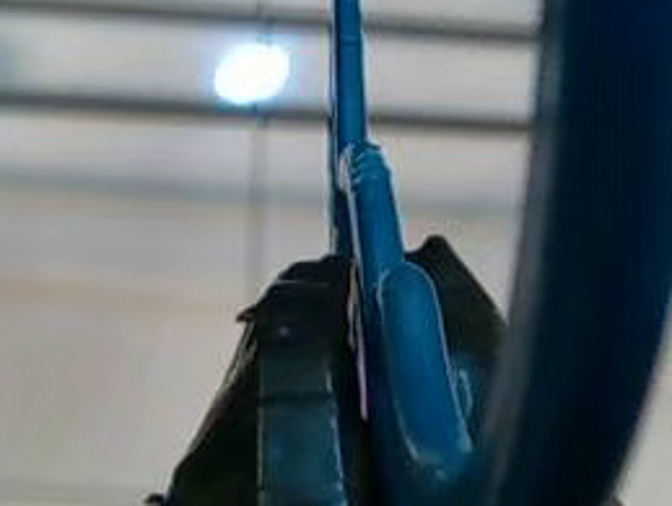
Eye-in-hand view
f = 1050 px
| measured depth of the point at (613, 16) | 5 centimeters |
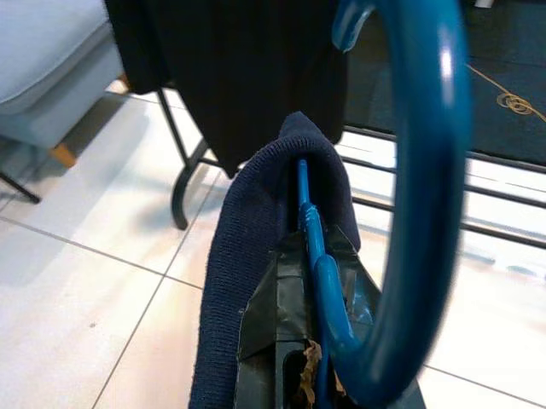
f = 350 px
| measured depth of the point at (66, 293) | 81 centimeters |
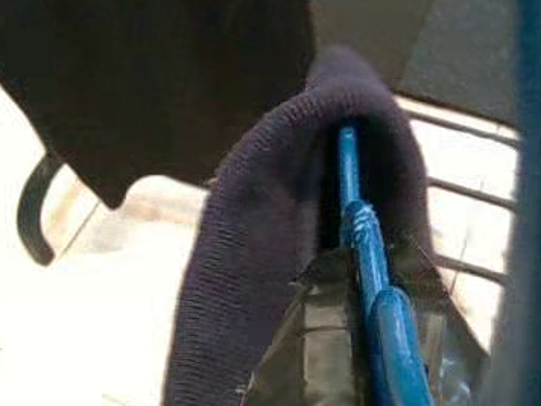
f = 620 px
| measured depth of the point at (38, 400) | 80 centimeters |
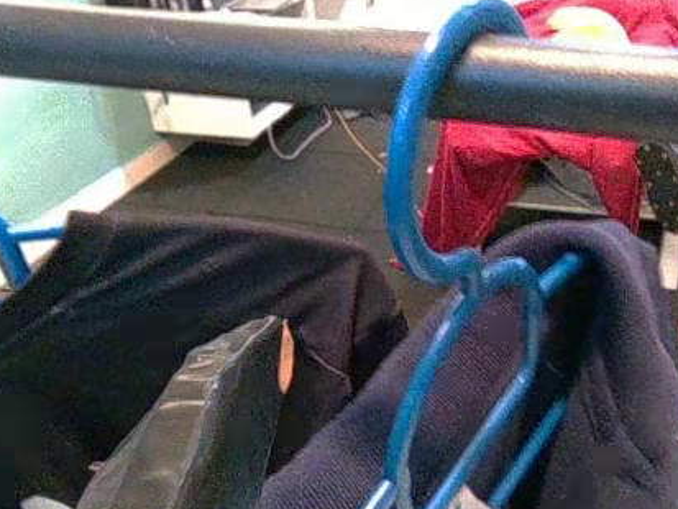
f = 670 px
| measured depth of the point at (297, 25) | 13 centimeters |
